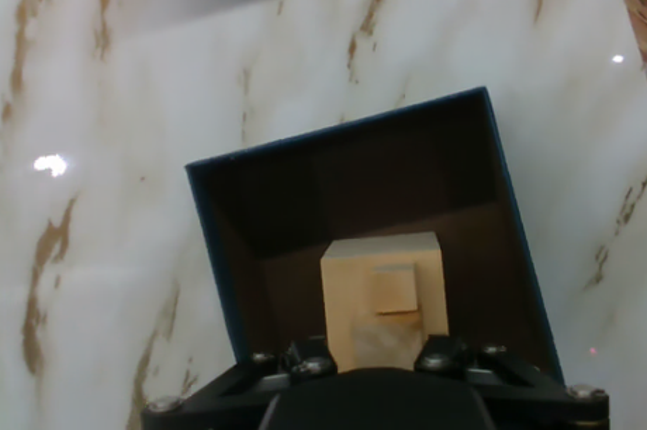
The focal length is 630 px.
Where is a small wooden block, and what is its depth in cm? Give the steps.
Pixel: (393, 283)
Edge pixels: (391, 266), (395, 312)
Size in the image = sqrt((395 - 391)^2 + (312 - 266)^2) = 46 px
Actual size ≈ 2.0 cm
Distance = focal length * actual size / size in the image = 630 * 2.0 / 46 = 27.4 cm
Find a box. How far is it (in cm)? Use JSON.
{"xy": [400, 172], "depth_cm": 36.1}
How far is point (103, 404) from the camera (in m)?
0.379
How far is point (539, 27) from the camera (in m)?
0.357
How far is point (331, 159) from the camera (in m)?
0.362
